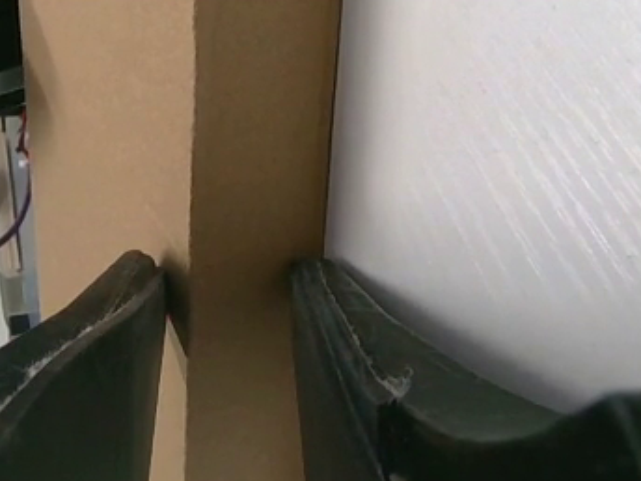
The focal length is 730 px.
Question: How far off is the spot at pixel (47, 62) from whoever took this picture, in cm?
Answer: Close to 20.6 cm.

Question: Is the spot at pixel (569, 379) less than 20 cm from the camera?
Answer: Yes

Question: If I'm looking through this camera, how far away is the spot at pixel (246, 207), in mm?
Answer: Maybe 134 mm.

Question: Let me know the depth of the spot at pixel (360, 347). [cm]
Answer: 9.5 cm.

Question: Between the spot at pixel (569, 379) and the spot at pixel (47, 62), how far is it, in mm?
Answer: They're about 171 mm apart.

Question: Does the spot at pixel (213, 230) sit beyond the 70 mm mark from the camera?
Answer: Yes

